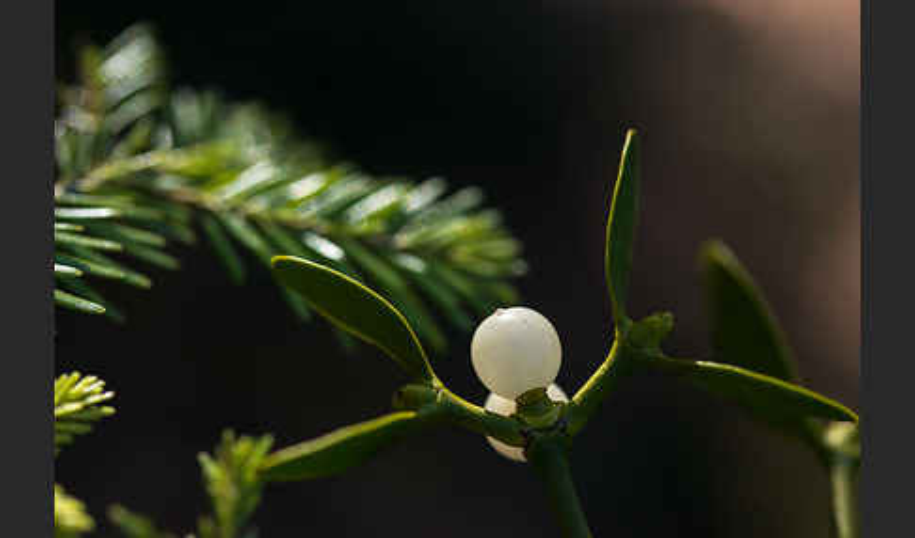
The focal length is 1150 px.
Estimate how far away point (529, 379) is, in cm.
11.0
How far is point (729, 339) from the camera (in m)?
0.140
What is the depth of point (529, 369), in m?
0.110
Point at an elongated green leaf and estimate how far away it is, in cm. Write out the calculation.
Location: (754, 390)
Opposite edges: (642, 360), (857, 420)
Span in pixels = sqrt((857 - 642)^2 + (420 - 360)^2) = 223 px
Physical span ≈ 2.1 cm
Depth = focal length * physical span / span in pixels = 1150 * 2.1 / 223 = 10.8 cm
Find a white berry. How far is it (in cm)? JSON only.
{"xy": [516, 352], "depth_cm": 10.9}
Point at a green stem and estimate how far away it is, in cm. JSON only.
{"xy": [599, 386], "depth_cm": 10.9}
